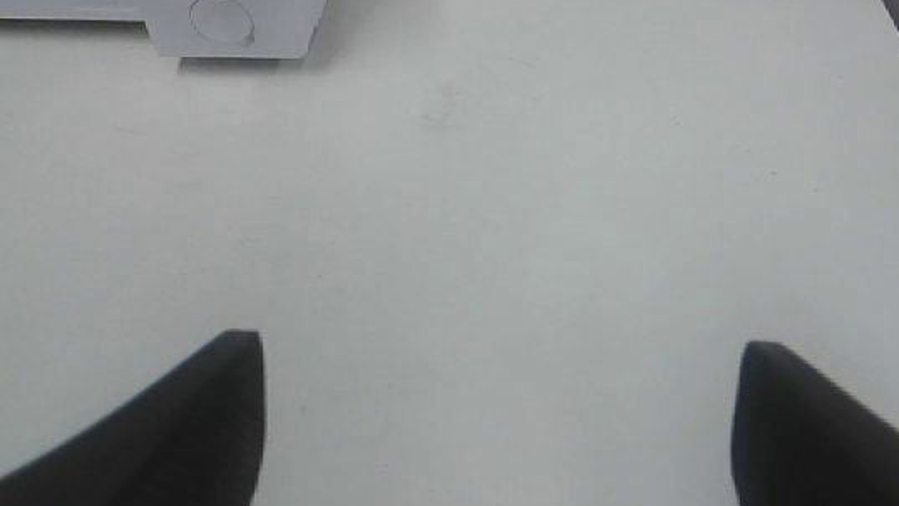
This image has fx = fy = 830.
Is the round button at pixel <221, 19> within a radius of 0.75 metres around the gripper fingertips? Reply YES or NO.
YES.
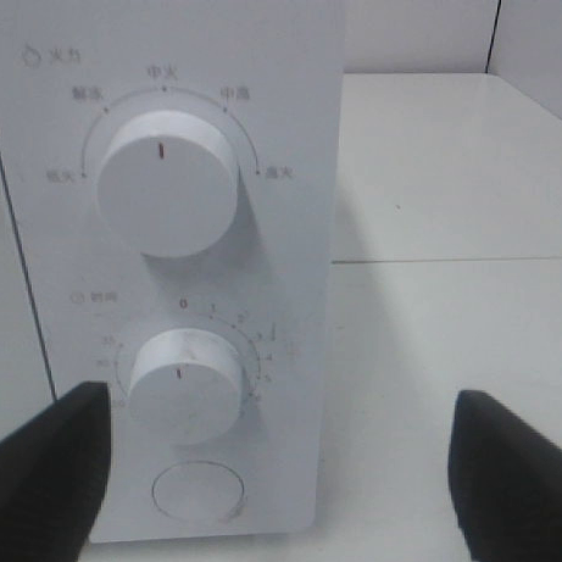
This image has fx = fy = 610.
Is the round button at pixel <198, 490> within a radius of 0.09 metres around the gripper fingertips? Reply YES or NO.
NO.
